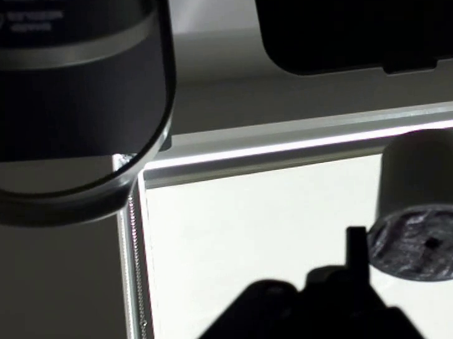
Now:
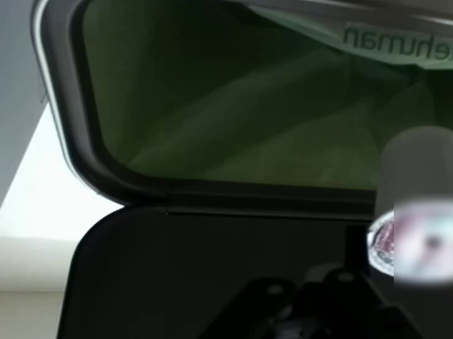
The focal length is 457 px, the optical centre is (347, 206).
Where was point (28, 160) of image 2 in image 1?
out of view
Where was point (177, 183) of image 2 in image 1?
out of view
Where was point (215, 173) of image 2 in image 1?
out of view
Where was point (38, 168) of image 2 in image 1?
out of view
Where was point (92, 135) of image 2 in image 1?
out of view
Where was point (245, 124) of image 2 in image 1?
out of view
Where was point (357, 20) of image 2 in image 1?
out of view
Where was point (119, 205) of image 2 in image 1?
out of view
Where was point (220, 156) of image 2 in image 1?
out of view
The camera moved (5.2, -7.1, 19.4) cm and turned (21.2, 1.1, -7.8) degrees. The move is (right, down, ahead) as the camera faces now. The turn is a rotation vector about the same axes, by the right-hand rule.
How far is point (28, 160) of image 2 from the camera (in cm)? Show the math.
Match in image 1: out of view, so can't triangulate
Depth ≈ 46.2 cm
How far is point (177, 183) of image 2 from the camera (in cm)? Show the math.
Match in image 1: out of view, so can't triangulate
Depth ≈ 22.8 cm
